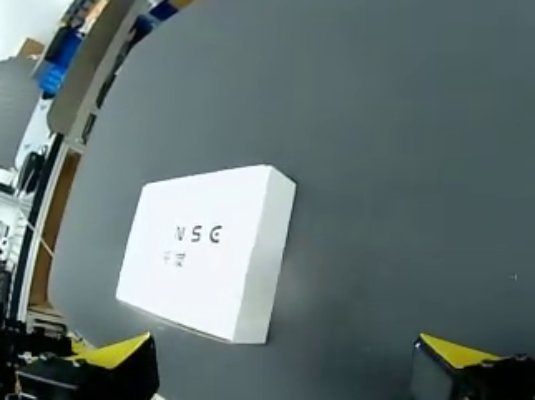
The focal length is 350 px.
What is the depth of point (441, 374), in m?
0.085
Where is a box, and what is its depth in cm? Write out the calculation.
Pixel: (208, 236)
Edge pixels: (188, 328), (221, 171)
Span in pixels = sqrt((221 - 188)^2 + (328 - 171)^2) = 160 px
Real span: about 13.8 cm
Distance = focal length * real span / span in pixels = 350 * 13.8 / 160 = 30.2 cm
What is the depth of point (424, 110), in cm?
24.7
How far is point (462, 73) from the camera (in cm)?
23.4
